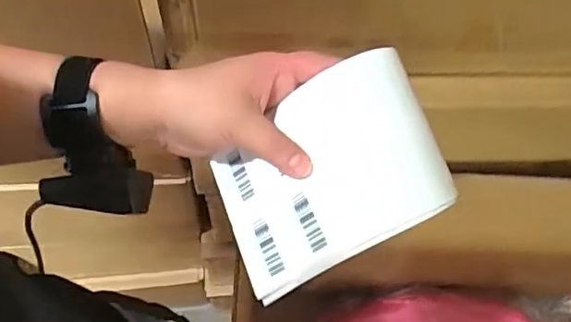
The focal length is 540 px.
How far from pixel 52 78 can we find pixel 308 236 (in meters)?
0.184

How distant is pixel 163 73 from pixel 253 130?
6.9cm

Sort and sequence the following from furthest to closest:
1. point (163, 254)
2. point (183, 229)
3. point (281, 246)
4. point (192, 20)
point (163, 254), point (183, 229), point (192, 20), point (281, 246)

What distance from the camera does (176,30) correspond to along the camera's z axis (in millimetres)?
486

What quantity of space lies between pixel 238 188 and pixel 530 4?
43.1cm

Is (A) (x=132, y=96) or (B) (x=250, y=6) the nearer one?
(A) (x=132, y=96)

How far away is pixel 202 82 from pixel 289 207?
0.092 meters

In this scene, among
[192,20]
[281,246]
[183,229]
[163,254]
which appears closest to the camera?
[281,246]

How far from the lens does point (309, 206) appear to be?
12.78 inches

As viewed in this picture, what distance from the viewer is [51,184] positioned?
0.356 meters

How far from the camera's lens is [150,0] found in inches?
17.62

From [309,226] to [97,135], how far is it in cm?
14.4

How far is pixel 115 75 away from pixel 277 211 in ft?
0.427

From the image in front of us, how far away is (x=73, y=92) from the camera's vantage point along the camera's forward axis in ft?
1.080

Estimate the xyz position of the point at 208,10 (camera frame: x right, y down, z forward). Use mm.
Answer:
(-71, -138, 500)

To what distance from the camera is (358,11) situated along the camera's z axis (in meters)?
0.520

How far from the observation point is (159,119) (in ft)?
1.099

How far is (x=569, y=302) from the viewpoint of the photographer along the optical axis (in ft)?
3.218

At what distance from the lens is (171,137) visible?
0.342 meters

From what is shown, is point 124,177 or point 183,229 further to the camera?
point 183,229

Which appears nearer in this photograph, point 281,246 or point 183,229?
point 281,246

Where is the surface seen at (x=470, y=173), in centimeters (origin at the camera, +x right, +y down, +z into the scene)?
(23.0, 1.5, 67.5)

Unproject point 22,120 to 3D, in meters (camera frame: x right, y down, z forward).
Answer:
(-0.163, -0.025, 0.337)
